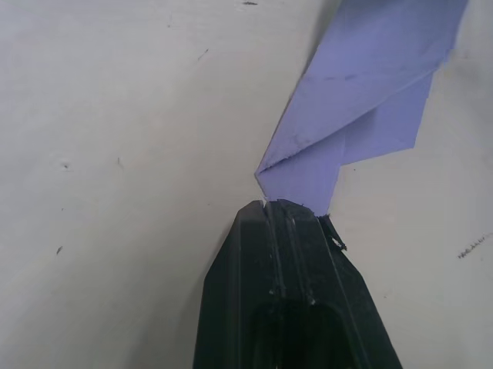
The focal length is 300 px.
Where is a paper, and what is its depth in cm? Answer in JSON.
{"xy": [367, 77], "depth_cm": 12.5}
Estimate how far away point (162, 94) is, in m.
0.116
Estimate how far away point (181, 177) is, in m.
0.100
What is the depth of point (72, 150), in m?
0.102
